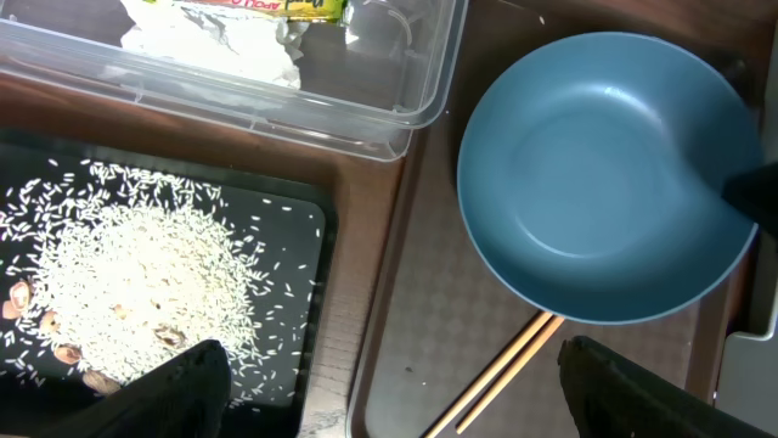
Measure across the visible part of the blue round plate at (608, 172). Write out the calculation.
Physical size ≈ 21.4 cm
Edges: (610, 33), (610, 323)
Apparent size = 323 - 33 = 290 px
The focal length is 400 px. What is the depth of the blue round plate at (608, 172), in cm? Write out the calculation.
Distance = focal length × physical size / apparent size = 400 × 21.4 / 290 = 29.5 cm
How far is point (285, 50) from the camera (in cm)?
26.2
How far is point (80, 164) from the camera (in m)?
0.287
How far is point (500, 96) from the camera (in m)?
0.302
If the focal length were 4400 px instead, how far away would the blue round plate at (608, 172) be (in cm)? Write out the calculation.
Distance = focal length × physical size / apparent size = 4400 × 21.4 / 290 = 324.7 cm
